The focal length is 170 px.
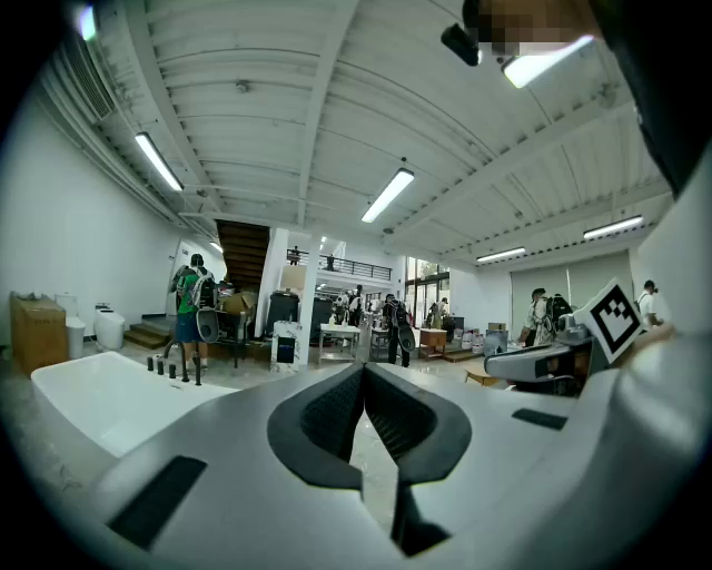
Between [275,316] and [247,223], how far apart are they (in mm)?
2235

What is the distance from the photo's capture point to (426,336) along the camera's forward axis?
406.2cm

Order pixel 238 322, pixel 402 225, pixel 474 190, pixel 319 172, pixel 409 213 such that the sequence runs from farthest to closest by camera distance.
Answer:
pixel 402 225, pixel 409 213, pixel 238 322, pixel 319 172, pixel 474 190

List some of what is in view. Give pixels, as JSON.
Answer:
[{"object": "tub", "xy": [79, 400]}]

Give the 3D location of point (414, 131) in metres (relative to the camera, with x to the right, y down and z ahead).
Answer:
(0.540, -1.540, 1.311)

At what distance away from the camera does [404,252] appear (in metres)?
4.12

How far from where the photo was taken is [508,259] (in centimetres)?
417.0

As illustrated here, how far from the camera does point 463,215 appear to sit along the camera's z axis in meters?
2.60

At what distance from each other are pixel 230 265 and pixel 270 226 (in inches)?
81.22

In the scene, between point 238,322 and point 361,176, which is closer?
point 361,176

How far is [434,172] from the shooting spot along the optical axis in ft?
5.90

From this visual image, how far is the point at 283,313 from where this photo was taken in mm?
3175

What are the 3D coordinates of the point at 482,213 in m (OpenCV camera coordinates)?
(2.095, -1.218, 2.405)

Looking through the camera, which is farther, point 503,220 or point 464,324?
point 464,324

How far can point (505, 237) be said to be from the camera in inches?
111.81

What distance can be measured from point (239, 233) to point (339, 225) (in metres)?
2.38

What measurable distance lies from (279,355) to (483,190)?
3.98 m

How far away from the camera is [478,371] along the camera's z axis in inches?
61.80
